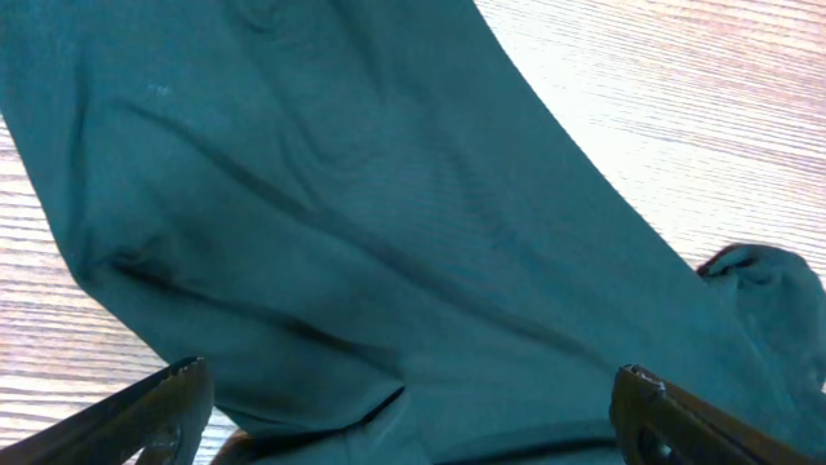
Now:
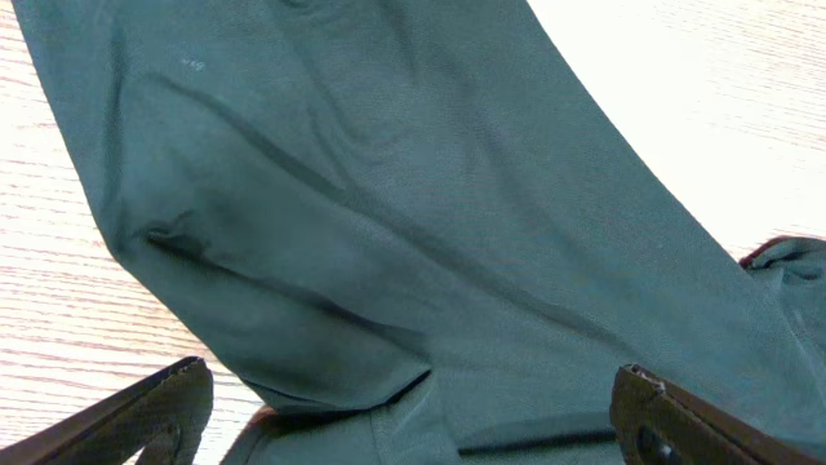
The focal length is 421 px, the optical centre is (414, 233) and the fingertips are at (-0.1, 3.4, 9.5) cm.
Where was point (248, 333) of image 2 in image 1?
[219, 357]
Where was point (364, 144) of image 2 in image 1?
[333, 165]
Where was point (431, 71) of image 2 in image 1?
[398, 93]
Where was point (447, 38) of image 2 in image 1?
[411, 60]
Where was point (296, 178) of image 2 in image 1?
[266, 202]
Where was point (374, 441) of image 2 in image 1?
[350, 460]
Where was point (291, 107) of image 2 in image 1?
[259, 130]
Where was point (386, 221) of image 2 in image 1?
[358, 241]
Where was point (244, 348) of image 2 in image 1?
[216, 372]
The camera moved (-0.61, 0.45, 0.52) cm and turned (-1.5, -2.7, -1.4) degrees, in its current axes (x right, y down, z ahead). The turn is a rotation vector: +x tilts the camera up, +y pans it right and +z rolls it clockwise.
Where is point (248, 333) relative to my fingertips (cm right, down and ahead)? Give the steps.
Same point in image 1: (219, 357)
Lens distortion: small
Without the rotation = (219, 357) rotated by (1.5, 2.7, 1.4) degrees = (241, 338)
Shift in x = 241 - 248 = -7 px, too small to triangulate
Depth by eye ≈ 24.8 cm
Right of the camera = (x - centre x) × depth / focal length = (248 - 414) × 24.8 / 421 = -9.8 cm
Down from the camera = (y - centre y) × depth / focal length = (333 - 233) × 24.8 / 421 = 5.9 cm
From the fingertips = (right, down, depth) - fingertips = (-9.8, 5.9, 24.8) - (-0.1, 3.4, 9.5) = (-9.7, 2.5, 15.3) cm
Would the fingertips close on that exact spot? no
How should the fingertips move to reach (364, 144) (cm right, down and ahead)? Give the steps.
Same point in image 1: (333, 165)
Lens distortion: small, but there's too little parallax to triangulate reliably
Depth by eye ≈ 25.5 cm
Right of the camera = (x - centre x) × depth / focal length = (364 - 414) × 25.5 / 421 = -3.0 cm
Down from the camera = (y - centre y) × depth / focal length = (144 - 233) × 25.5 / 421 = -5.4 cm
From the fingertips = (right, down, depth) - fingertips = (-3.0, -5.4, 25.5) - (-0.1, 3.4, 9.5) = (-2.9, -8.8, 16.0) cm
Would the fingertips close on that exact spot? no
